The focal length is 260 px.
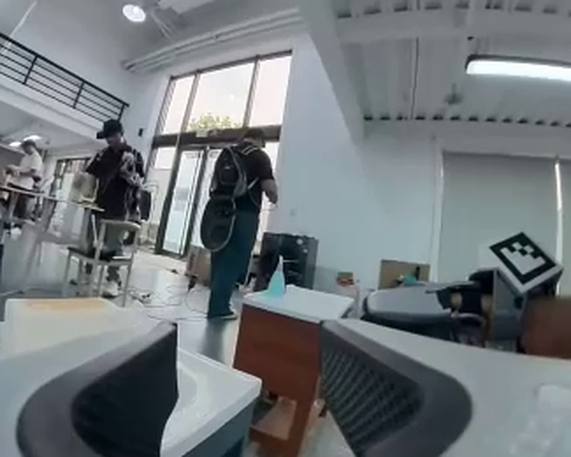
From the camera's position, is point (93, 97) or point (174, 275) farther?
point (93, 97)

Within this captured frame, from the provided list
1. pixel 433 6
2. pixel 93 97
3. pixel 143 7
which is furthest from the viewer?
pixel 93 97

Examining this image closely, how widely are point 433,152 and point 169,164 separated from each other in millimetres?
5095

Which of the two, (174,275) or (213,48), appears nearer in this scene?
(174,275)

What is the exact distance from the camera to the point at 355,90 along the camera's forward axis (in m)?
2.77

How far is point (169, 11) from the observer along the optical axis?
14.842ft

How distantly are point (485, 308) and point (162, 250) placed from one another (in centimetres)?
573.5

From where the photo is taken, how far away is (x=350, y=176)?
12.622 ft

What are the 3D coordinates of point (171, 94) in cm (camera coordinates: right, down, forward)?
(-286.6, -338.7, 578.4)

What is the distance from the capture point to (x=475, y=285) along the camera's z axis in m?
0.22

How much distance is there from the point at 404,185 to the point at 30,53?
7531 mm

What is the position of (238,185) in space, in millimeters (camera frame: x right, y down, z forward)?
(-386, -351, 2122)

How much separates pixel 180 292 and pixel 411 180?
3346 millimetres

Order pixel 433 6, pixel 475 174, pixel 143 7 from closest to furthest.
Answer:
pixel 433 6 < pixel 475 174 < pixel 143 7

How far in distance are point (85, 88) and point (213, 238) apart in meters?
5.84

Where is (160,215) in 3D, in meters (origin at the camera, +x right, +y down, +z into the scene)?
(-2.624, -0.239, 5.224)

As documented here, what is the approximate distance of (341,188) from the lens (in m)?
3.87

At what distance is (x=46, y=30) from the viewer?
134.84 inches

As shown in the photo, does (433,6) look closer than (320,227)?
Yes

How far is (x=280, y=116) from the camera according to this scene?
15.159 feet

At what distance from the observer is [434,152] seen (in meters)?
3.49

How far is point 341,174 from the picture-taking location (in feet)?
12.75

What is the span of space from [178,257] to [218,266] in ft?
10.83
